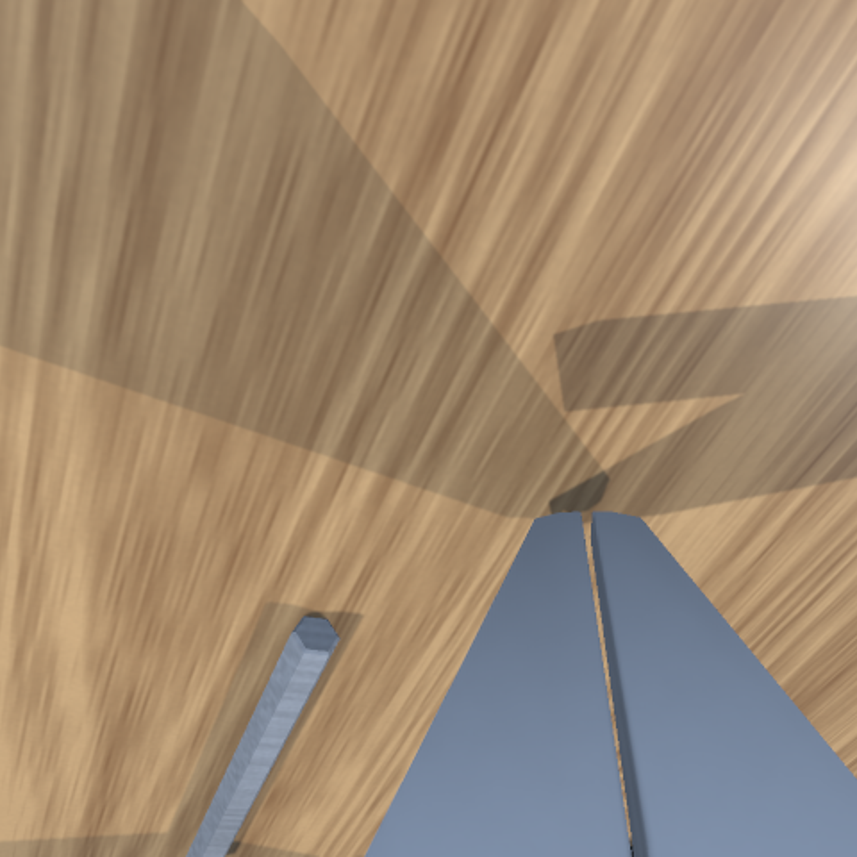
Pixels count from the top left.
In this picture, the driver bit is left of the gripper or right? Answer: left
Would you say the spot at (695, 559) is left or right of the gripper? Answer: right
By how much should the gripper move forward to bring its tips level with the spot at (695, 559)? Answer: 0.6cm
